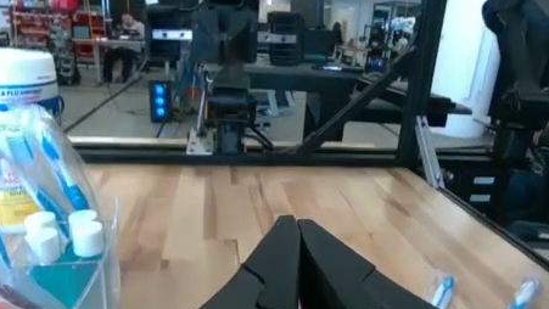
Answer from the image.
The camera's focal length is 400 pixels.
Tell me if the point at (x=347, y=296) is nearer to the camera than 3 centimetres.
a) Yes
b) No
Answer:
b
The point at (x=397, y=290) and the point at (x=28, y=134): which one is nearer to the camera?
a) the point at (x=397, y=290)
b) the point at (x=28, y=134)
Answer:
a
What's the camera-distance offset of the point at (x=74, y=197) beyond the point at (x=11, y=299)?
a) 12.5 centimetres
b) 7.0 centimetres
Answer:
b
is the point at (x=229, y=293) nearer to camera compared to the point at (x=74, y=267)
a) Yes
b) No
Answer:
a
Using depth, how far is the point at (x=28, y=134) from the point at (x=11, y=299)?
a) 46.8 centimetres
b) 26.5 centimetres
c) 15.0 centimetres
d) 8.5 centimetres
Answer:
d
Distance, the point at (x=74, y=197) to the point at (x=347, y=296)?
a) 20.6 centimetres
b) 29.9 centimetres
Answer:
a
